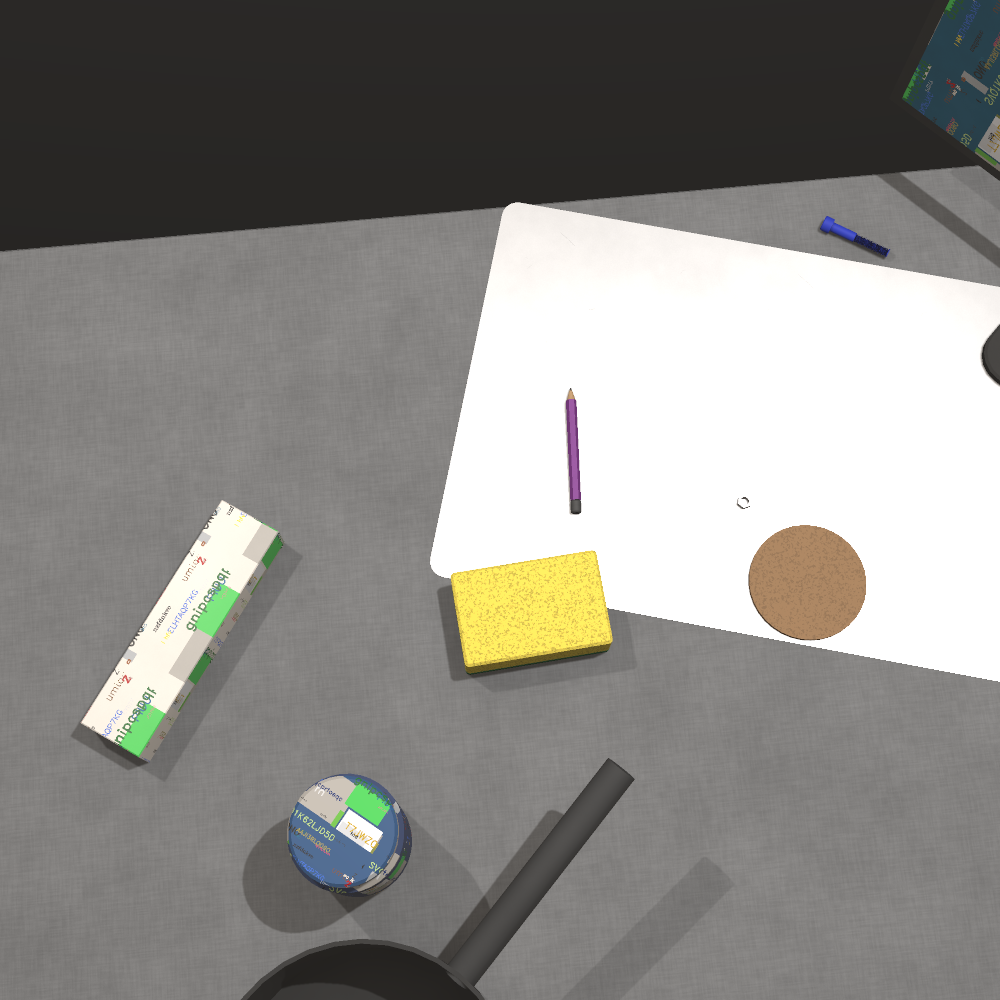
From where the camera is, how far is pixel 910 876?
3.735 ft

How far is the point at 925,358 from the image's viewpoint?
1.24 meters

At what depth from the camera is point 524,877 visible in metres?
1.01

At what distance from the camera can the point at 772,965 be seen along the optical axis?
44.16 inches

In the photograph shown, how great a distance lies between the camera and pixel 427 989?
3.651ft

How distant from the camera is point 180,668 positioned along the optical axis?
3.743 feet

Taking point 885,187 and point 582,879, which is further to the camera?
point 885,187

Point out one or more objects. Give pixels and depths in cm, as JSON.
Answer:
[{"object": "box", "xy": [184, 631], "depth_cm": 114.8}, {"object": "sponge", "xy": [531, 612], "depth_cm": 115.0}]

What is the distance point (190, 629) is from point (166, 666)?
0.03 meters

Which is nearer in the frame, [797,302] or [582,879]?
[582,879]

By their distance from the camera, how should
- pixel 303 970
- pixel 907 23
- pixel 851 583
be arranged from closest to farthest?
pixel 303 970
pixel 851 583
pixel 907 23

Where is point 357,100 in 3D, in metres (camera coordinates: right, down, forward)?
(-0.147, -0.413, 1.631)

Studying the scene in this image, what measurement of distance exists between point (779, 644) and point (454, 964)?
0.35 metres

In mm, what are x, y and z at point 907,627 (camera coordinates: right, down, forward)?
(306, 96, 1187)

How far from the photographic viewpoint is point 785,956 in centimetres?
112.3

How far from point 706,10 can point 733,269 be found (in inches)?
15.59

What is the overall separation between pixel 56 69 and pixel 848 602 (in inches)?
35.86

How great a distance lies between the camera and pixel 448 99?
64.84 inches
